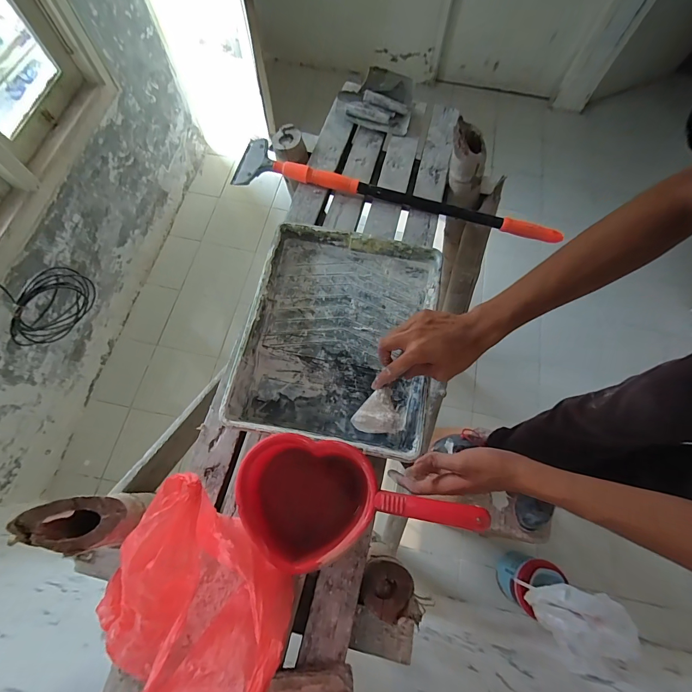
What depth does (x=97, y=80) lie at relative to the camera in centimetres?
131.4

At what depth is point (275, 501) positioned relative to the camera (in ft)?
1.677

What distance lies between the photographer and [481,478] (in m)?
0.398

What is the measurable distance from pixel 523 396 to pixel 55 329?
6.346 feet

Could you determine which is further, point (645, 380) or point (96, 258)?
point (96, 258)

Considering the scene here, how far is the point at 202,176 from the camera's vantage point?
2.013 m

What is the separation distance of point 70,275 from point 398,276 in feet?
4.088

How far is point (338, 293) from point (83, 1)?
5.011ft

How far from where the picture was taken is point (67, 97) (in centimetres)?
125.6

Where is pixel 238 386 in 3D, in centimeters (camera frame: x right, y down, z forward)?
(-15.7, 5.9, 50.8)

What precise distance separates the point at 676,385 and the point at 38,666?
1.036 metres

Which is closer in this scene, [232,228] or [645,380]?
[645,380]

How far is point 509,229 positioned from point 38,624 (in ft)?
3.760

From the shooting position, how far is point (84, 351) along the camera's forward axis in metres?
1.504

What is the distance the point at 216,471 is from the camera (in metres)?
0.521

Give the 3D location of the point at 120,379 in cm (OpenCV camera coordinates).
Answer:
(-107.4, 15.9, 165.4)

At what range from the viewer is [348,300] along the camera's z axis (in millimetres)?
575

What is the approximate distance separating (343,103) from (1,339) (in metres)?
1.278

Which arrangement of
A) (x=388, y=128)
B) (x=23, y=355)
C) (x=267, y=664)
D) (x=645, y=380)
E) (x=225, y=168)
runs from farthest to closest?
1. (x=225, y=168)
2. (x=23, y=355)
3. (x=388, y=128)
4. (x=645, y=380)
5. (x=267, y=664)

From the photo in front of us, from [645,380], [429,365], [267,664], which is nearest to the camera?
[267,664]

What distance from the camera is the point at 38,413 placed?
1.327 m

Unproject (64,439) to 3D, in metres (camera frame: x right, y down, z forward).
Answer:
(-1.183, 0.395, 1.462)

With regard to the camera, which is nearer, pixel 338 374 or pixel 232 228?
pixel 338 374
